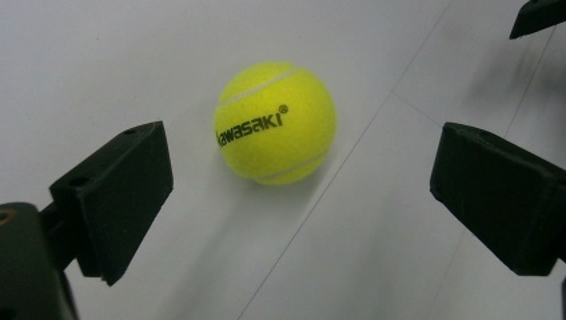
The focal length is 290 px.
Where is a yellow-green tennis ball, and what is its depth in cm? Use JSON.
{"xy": [275, 112], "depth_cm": 13.0}
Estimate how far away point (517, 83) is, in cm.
25.0
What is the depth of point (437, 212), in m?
0.198
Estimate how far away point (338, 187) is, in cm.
19.2
